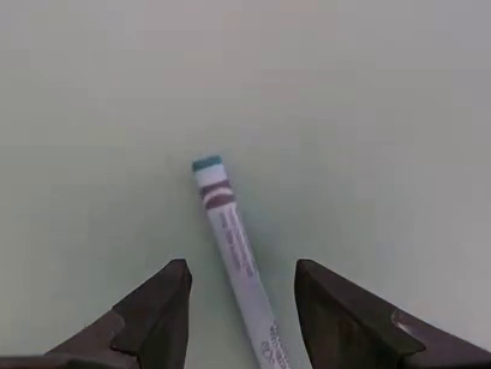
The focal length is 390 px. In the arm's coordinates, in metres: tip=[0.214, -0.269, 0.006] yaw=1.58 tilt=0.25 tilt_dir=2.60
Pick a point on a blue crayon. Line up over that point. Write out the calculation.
Blue crayon: at (241, 265)
Where the gripper would land: (242, 279)
Gap right in the picture ≈ -0.001 m
Gap up in the picture ≈ 0.005 m
Picture right, in the arm's axes = (cos(yaw), sin(yaw)) = (cos(1.58), sin(1.58)) = (-0.009, 1.000)
Picture up, in the arm's axes = (-sin(yaw), cos(yaw)) = (-1.000, -0.009)
Move = gap right * picture right + gap up * picture up = -0.001 * (-0.009, 1.000) + 0.005 * (-1.000, -0.009) = (-0.005, -0.001) m
Goal = tip + move = (0.214, -0.269) + (-0.005, -0.001) = (0.209, -0.270) m
Length of the move = sqrt((-0.005)^2 + (-0.001)^2) = 0.005 m
Lined up to begin with (within 0.02 m)? 0.005 < 0.02, so yes
